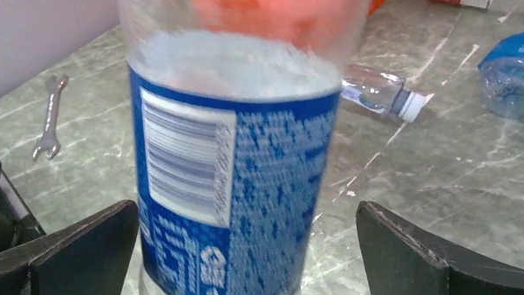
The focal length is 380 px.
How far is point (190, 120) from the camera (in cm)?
8.9
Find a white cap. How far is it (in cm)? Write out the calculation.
Pixel: (413, 106)
Edge pixels: (405, 121), (419, 94)
Size in pixels = √((419 − 405)² + (121 − 94)²) = 30 px
Real size ≈ 3.1 cm
Depth = focal length × real size / size in pixels = 380 × 3.1 / 30 = 39.3 cm
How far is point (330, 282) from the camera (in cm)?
34.3
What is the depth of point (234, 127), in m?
0.089
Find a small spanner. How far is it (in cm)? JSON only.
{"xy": [46, 144], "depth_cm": 50.1}
